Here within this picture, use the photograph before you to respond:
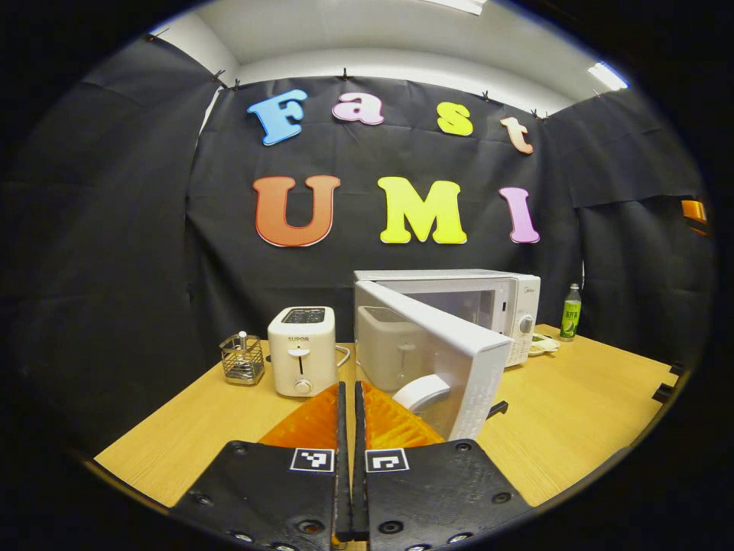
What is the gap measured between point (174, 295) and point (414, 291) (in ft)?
2.324

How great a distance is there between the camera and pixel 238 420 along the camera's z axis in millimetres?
279

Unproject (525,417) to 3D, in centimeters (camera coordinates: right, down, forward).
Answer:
(27.5, 27.1, 28.2)

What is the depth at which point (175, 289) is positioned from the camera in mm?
595

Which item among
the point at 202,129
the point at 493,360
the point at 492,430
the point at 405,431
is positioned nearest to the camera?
the point at 405,431

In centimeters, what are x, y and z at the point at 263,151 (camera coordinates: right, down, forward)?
(-38.2, -52.9, 74.9)

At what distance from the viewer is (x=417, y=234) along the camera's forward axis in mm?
841

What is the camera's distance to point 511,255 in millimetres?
848

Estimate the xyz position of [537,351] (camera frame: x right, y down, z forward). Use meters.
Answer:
(0.468, 0.232, 0.520)

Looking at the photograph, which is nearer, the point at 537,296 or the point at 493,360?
the point at 493,360

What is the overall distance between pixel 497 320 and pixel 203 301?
2.821 ft

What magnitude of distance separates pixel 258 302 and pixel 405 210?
627mm

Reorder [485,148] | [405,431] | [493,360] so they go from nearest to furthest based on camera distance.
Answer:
[405,431], [493,360], [485,148]

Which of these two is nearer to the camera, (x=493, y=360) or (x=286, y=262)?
(x=493, y=360)

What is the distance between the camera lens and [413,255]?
2.741ft

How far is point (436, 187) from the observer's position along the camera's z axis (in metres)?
0.854

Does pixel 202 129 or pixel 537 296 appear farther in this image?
pixel 202 129

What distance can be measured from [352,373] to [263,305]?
16.69 inches

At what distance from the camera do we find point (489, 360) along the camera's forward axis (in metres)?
0.117

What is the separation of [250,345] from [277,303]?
1.079 ft

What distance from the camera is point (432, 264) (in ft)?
2.748

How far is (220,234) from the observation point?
0.707 m

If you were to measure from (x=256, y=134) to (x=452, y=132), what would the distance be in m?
0.820
